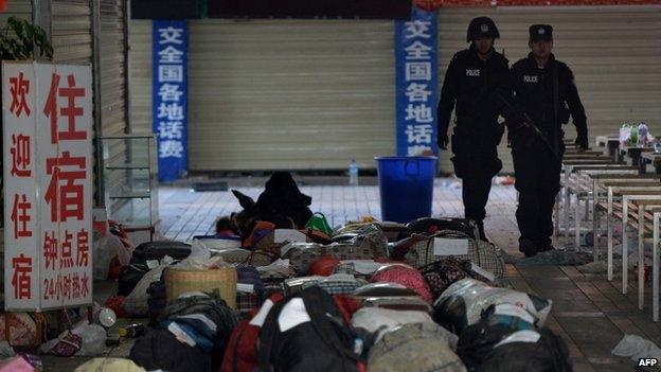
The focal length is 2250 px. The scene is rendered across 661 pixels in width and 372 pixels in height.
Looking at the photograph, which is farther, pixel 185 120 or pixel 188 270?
pixel 185 120

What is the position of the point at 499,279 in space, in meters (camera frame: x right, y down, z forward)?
(1.27, 0.70, 16.95)

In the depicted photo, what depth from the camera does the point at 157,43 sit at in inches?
1318

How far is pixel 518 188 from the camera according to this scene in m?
22.2

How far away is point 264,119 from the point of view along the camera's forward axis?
1351 inches

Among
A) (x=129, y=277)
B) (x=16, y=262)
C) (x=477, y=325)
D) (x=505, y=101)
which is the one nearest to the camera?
(x=477, y=325)

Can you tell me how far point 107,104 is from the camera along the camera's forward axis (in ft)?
80.7

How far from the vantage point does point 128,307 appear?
16.5 metres

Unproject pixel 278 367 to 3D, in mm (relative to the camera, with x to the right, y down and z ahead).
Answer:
(-276, 952, 11818)

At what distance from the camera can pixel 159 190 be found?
3355 centimetres

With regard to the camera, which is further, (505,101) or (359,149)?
(359,149)

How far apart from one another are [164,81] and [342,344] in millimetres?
22102

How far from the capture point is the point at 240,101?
34258mm

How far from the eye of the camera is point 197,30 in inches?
1333

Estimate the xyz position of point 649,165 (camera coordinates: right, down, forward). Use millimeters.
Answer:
(3427, -216, 24114)

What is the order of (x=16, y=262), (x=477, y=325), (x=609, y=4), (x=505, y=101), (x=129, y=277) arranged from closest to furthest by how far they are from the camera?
(x=477, y=325), (x=16, y=262), (x=129, y=277), (x=505, y=101), (x=609, y=4)

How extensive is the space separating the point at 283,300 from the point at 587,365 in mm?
2608

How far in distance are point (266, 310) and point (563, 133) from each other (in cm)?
1021

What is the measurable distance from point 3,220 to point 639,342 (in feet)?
15.6

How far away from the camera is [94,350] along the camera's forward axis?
14.6 metres

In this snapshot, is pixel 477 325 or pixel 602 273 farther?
pixel 602 273

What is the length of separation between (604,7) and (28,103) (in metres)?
20.1

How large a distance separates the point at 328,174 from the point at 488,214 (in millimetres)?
6821
